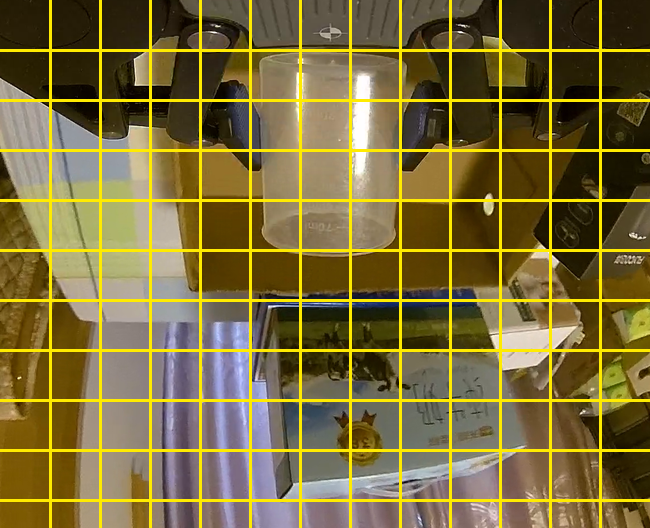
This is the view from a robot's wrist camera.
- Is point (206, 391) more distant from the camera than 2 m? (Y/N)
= N.
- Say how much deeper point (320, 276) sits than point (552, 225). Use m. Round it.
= 0.20
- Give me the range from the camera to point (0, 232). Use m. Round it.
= 0.55
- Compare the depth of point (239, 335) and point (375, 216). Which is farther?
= point (239, 335)
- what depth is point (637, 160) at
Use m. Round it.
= 0.15
